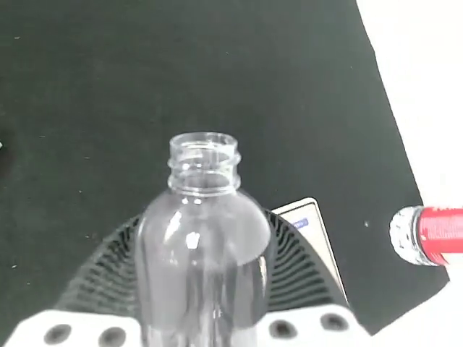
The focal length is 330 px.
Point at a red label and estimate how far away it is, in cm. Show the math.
Location: (443, 236)
Opposite edges: (440, 209), (440, 264)
Apparent size = 264 − 209 = 55 px
Physical size ≈ 5.9 cm
Distance from the camera = focal length × physical size / apparent size = 330 × 5.9 / 55 = 35.4 cm
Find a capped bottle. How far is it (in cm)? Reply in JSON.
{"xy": [406, 236], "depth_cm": 36.3}
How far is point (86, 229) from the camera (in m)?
0.23
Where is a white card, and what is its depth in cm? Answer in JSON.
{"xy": [315, 233], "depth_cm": 31.2}
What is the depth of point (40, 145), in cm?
23.5
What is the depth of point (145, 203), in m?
0.26
